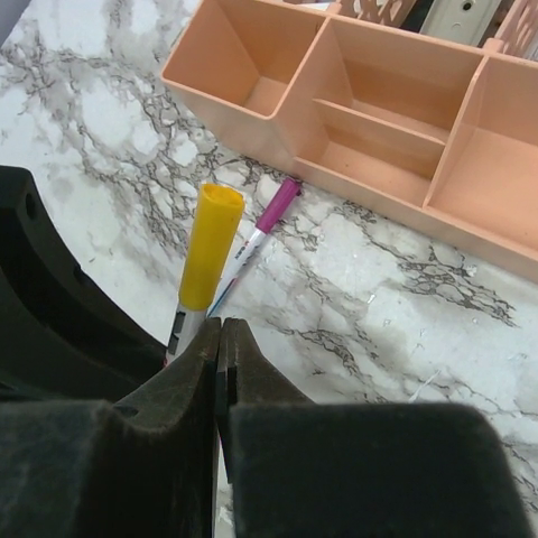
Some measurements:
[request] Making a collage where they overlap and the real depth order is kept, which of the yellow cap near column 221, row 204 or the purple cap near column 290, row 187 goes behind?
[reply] the purple cap
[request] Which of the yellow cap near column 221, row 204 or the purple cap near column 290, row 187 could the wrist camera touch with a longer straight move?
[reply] the purple cap
